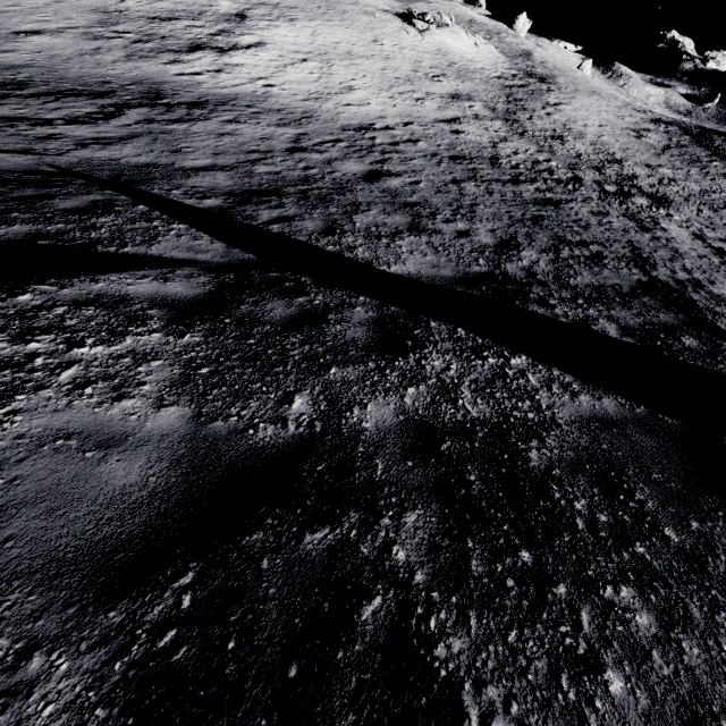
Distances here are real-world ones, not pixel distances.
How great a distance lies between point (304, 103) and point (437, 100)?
32.0ft

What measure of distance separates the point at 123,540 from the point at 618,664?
7.44 feet

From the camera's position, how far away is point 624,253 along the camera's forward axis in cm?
945

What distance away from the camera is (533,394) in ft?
12.0

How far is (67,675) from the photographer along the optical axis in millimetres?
1224

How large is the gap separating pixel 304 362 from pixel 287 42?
28.6m

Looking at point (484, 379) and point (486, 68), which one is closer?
point (484, 379)

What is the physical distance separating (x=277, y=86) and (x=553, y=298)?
18905mm

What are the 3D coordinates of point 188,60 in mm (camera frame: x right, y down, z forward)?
(-8672, -15056, 18078)

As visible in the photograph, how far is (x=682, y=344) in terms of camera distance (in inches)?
223

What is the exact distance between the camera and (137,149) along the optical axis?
10.3 m

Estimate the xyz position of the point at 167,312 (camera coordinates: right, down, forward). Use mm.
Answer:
(-1999, -516, 3709)

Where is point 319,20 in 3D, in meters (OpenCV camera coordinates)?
(-3.22, -25.20, 26.75)

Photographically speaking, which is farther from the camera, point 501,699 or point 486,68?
point 486,68

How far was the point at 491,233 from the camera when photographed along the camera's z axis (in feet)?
29.5

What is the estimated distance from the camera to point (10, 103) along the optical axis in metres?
11.7

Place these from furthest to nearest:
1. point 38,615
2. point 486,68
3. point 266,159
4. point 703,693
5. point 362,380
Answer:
point 486,68, point 266,159, point 362,380, point 703,693, point 38,615

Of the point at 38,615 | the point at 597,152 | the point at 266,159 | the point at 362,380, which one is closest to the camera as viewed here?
the point at 38,615

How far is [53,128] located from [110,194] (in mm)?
6669

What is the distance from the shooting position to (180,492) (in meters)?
1.98

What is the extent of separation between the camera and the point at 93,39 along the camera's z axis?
17703mm

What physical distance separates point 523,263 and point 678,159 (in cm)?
2520

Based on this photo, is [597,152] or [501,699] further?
[597,152]
